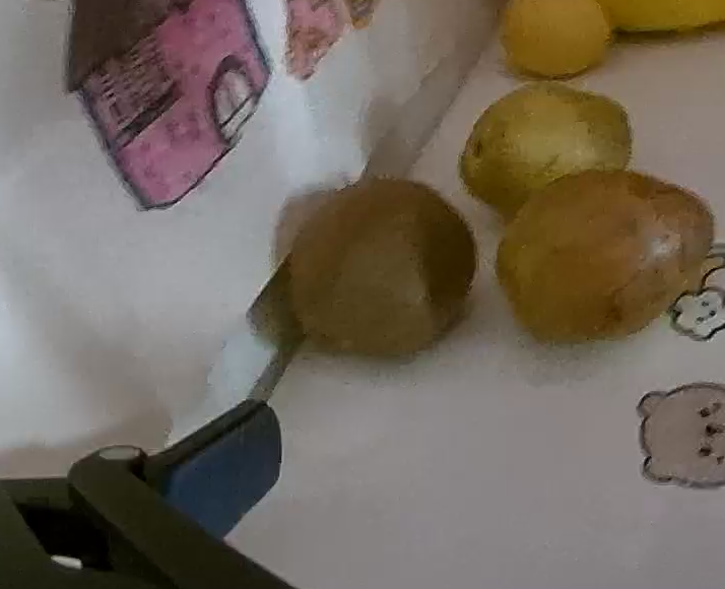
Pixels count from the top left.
<question>Quick one: depth of the spot at pixel <435, 420>? Roughly is fine.</question>
<answer>about 218 mm</answer>
<question>Quick one: depth of the spot at pixel <640, 189>? Roughly is fine.</question>
<answer>about 206 mm</answer>
<question>Quick one: depth of the spot at pixel <243, 91>? Roughly is fine.</question>
<answer>about 223 mm</answer>
<question>Quick one: depth of the spot at pixel <314, 227>? Roughly is fine.</question>
<answer>about 238 mm</answer>
<question>Quick one: depth of the spot at pixel <294, 496>? Roughly is fine.</question>
<answer>about 206 mm</answer>
<question>Quick one: depth of the spot at pixel <322, 111>? Roughly is fine.</question>
<answer>about 262 mm</answer>
<question>From where this photo was taken, how far away is the spot at pixel <666, 86>? Roughly is fine.</question>
<answer>about 363 mm</answer>
<question>Any idea how far the spot at pixel <322, 111> is from the spot at pixel <435, 420>? Roughly is fine.</question>
<answer>about 116 mm</answer>
